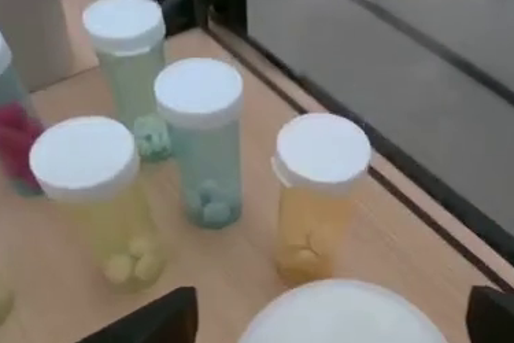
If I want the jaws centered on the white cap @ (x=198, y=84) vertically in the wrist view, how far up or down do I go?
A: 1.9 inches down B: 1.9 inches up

B

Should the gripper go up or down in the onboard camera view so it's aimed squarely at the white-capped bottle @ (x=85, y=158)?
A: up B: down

A

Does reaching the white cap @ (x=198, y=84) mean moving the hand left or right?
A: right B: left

B

